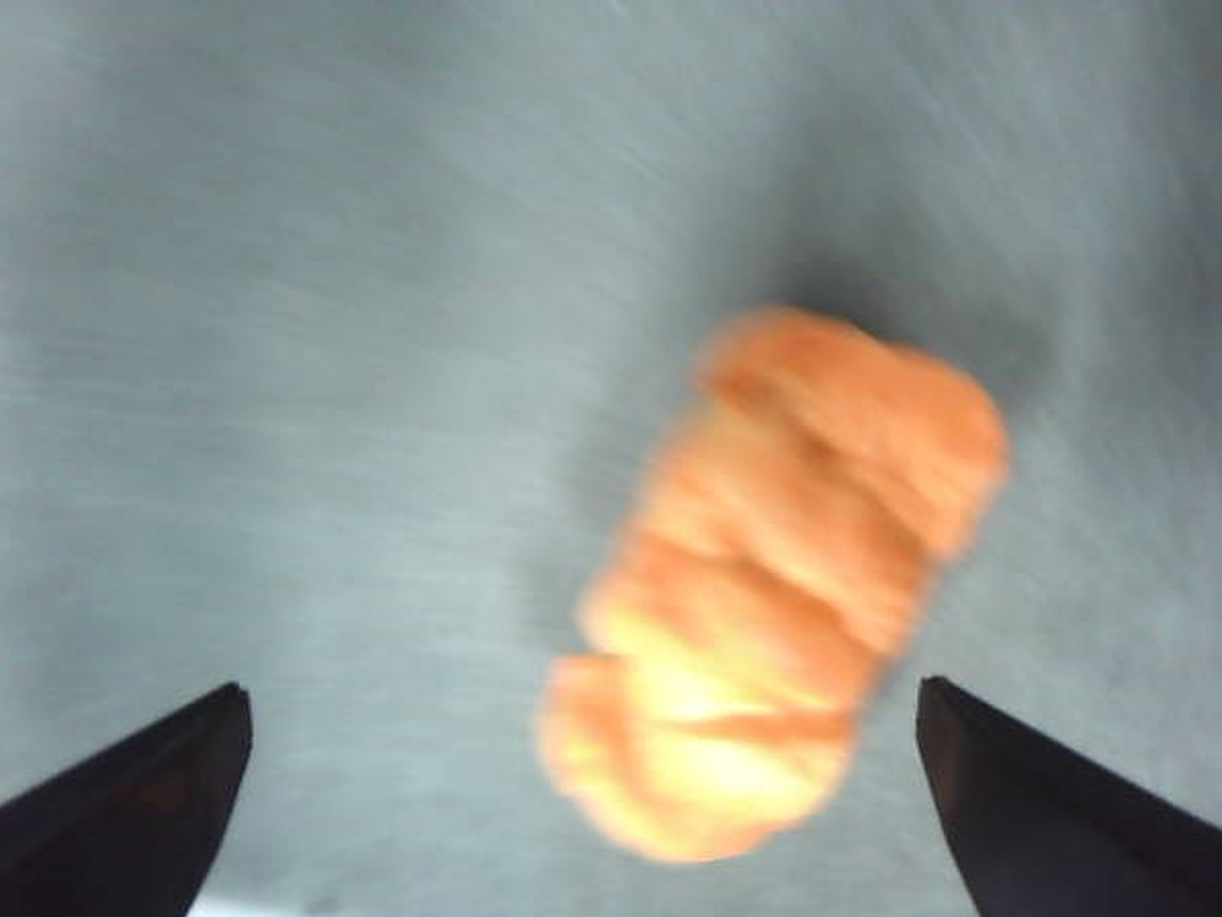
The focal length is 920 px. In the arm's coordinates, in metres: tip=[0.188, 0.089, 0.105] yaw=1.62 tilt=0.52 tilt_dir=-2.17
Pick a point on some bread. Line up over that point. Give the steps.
Bread: at (762, 584)
Where the gripper would land: (698, 637)
Error right in the picture ≈ 0.011 m
Error up in the picture ≈ 0.009 m
Picture right, in the arm's axes = (cos(yaw), sin(yaw)) = (cos(1.62), sin(1.62)) = (-0.049, 0.999)
Picture up, in the arm's axes = (-sin(yaw), cos(yaw)) = (-0.999, -0.049)
Move = error right · picture right + error up · picture up = 0.011 · (-0.049, 0.999) + 0.009 · (-0.999, -0.049) = (-0.010, 0.011) m
Target = tip + move = (0.188, 0.089) + (-0.010, 0.011) = (0.178, 0.100) m
Distance to move = √((-0.010)² + 0.011²) = 0.015 m
Lined up before the move (within 0.02 m)? 0.015 < 0.02, so yes
